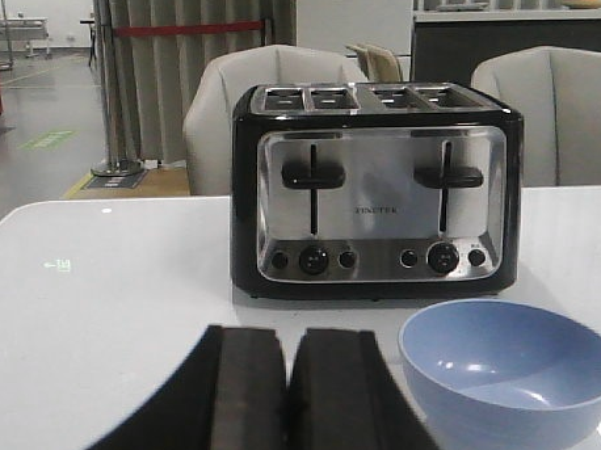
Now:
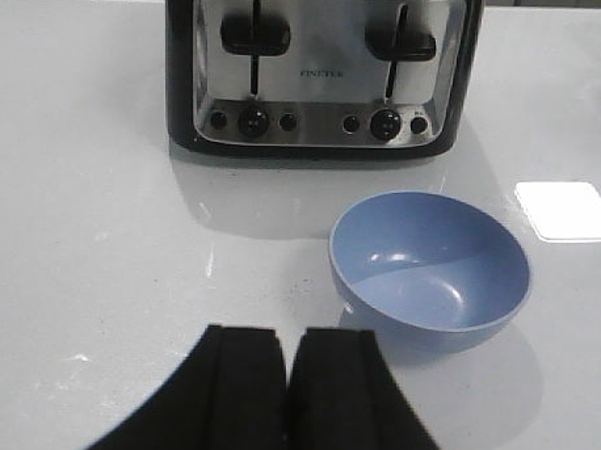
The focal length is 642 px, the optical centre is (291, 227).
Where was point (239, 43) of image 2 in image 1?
[299, 180]
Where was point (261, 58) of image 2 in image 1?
[320, 195]
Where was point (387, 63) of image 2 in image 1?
[438, 195]
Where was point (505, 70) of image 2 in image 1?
[556, 230]
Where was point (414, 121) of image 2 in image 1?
[471, 254]
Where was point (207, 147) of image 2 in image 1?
[270, 289]
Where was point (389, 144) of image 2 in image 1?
[449, 277]
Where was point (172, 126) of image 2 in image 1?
[236, 272]
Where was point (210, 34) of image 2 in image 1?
[272, 179]
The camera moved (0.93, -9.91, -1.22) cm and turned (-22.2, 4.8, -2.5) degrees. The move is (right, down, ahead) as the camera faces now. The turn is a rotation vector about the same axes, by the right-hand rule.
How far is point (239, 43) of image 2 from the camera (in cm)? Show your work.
Same point in image 1: (299, 180)
Lens distortion: small
Without the rotation = (299, 180) rotated by (22.2, -4.8, 2.5) degrees = (250, -93)
Parallax in y = -93 - 43 = -136 px
Pixels from centre = -93 - 227 = -320 px
Depth = (focal length * move down - pixels from centre * move ahead) / parallax = (642 * (-9.91) - (-320) * (-1.22)) / (-136) = (-6362.22 - 390.4) / (-136) = -6752.62 / (-136) = 49.7 cm
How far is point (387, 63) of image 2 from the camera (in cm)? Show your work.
Same point in image 1: (438, 195)
Lens distortion: small
Without the rotation = (438, 195) rotated by (22.2, -4.8, 2.5) degrees = (400, -64)
Parallax in y = -64 - 63 = -127 px
Pixels from centre = -64 - 227 = -291 px
Depth = (focal length * move down - pixels from centre * move ahead) / parallax = (642 * (-9.91) - (-291) * (-1.22)) / (-127) = (-6362.22 - 355.02) / (-127) = -6717.24 / (-127) = 52.9 cm
